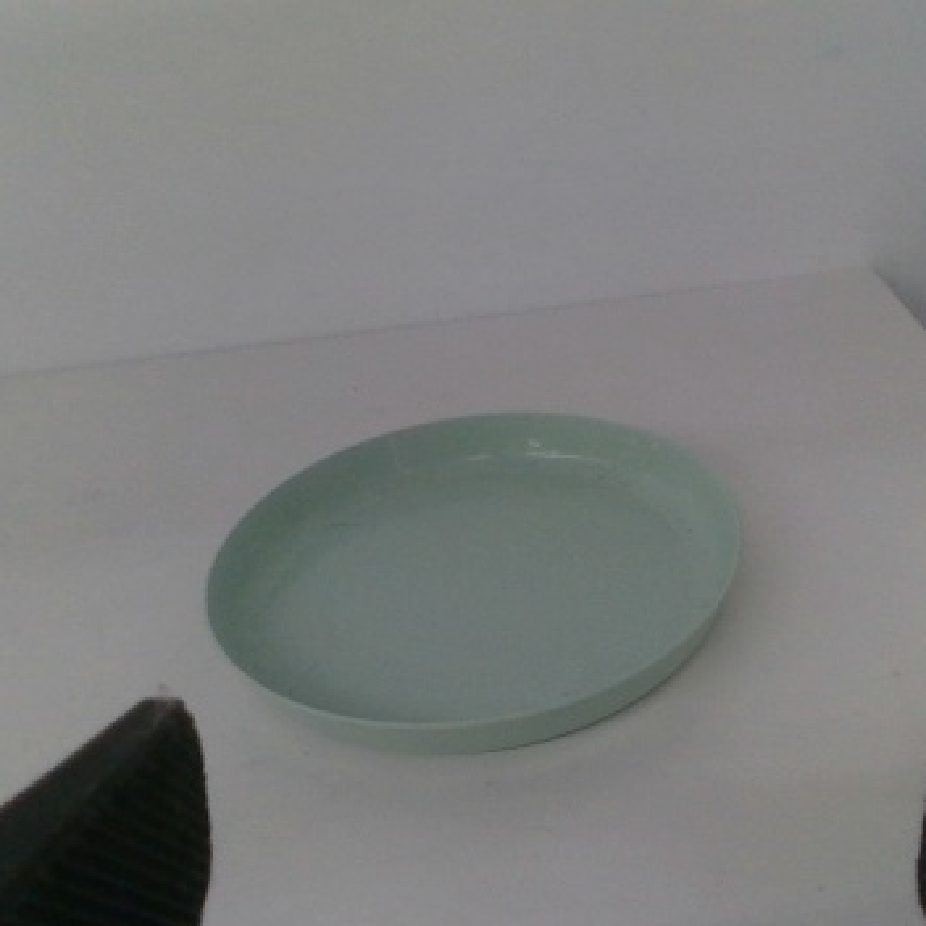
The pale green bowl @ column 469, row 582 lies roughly 31 centimeters from the fingertips.
